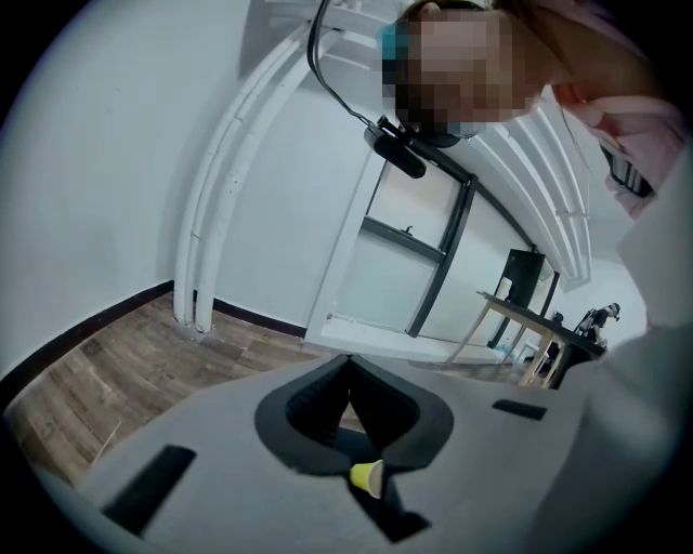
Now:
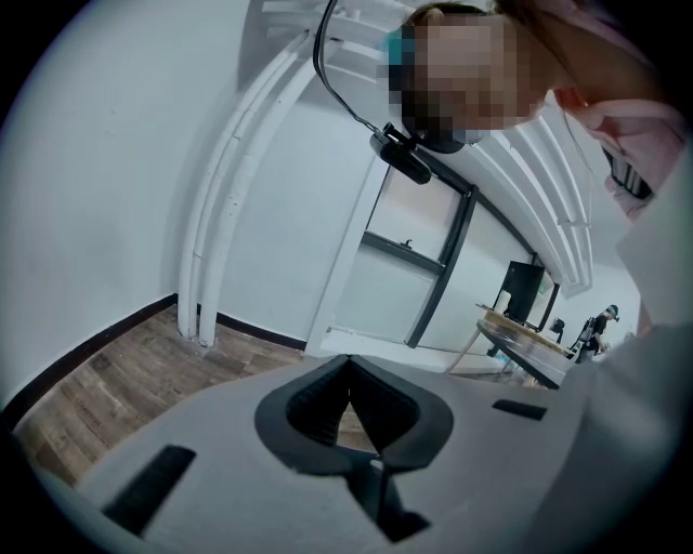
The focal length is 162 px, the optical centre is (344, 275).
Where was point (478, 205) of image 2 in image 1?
[477, 194]
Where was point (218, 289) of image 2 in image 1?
[215, 273]
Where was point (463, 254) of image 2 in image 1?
[463, 243]
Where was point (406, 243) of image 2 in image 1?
[407, 230]
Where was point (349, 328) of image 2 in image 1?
[349, 316]
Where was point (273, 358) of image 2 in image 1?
[272, 344]
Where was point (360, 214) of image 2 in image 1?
[359, 200]
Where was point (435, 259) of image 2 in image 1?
[436, 246]
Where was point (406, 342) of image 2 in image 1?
[407, 331]
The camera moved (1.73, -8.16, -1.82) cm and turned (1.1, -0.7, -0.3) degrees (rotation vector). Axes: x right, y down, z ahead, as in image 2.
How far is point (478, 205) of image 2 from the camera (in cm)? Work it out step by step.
In image 1: (477, 194)
Lens distortion: too large to triangulate
Depth ≈ 130.7 cm
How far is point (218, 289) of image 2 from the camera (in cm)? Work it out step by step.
In image 1: (215, 273)
Lens distortion: too large to triangulate
Depth ≈ 70.5 cm
